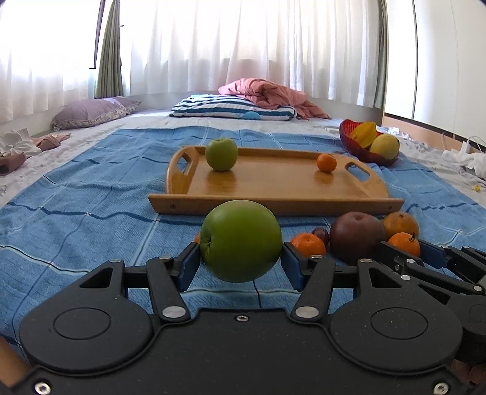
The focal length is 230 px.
[request] If this image were shown on a transparent display and viewed from its back, is the green apple to the right or left of the small orange at 326,163?
[reply] right
[request] If you moved straight from the lens to each object at the same pace, which trip, to the small orange at 326,163 or the green apple, would be slower?
[reply] the small orange
[request] Trimming the picture from its right side, which would disappear sooner: the green apple or the small orange at 326,163?
[reply] the small orange
[request] Pulled directly away from the camera, would the small orange at 326,163 lead the way ahead of the green apple?
[reply] yes
